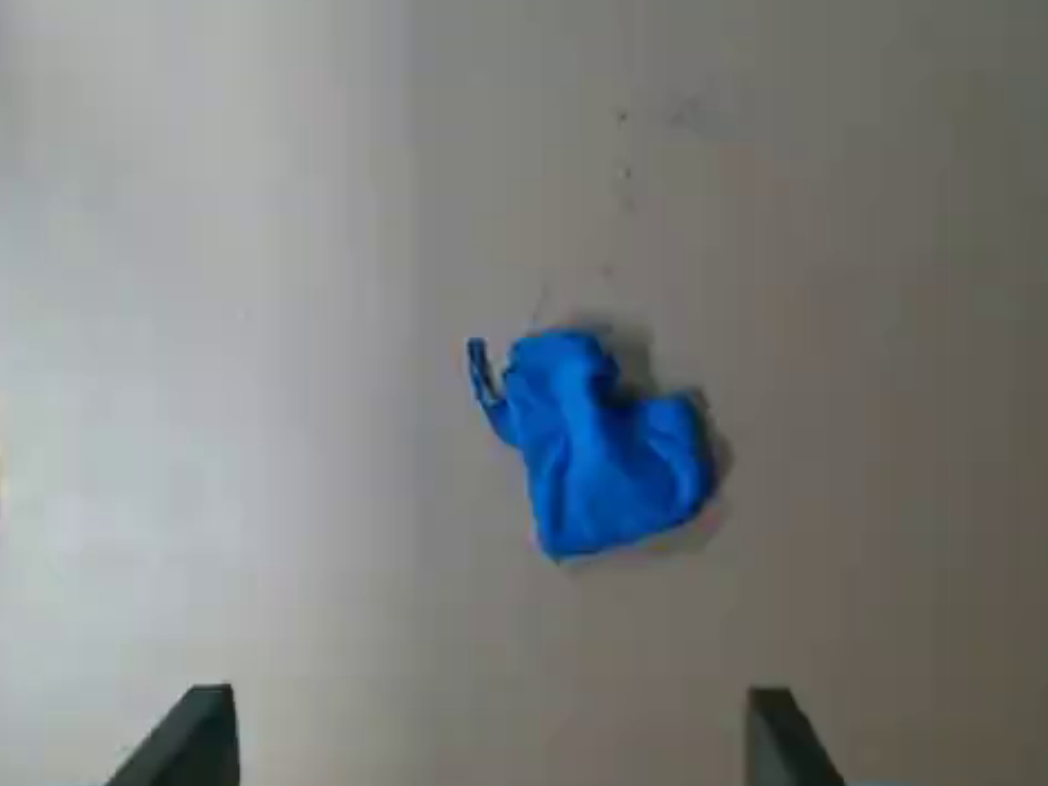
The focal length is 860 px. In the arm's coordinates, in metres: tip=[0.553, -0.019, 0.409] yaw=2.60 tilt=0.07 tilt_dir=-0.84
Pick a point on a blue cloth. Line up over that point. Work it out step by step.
Blue cloth: pixel (618, 469)
Where the gripper would land: (574, 425)
Offset right in the image ≈ 0.027 m
Offset up in the image ≈ -0.028 m
Image right, in the arm's axes = (cos(yaw), sin(yaw)) = (cos(2.60), sin(2.60)) = (-0.857, 0.516)
Image up, in the arm's axes = (-sin(yaw), cos(yaw)) = (-0.516, -0.857)
Move = offset right × image right + offset up × image up = 0.027 × (-0.857, 0.516) + (-0.028) × (-0.516, -0.857) = (-0.009, 0.038) m
Target = tip + move = (0.553, -0.019) + (-0.009, 0.038) = (0.544, 0.019) m
Length of the move = √((-0.009)² + 0.038²) = 0.039 m
Lined up already (within 0.02 m)? 0.039 ≥ 0.02, so no
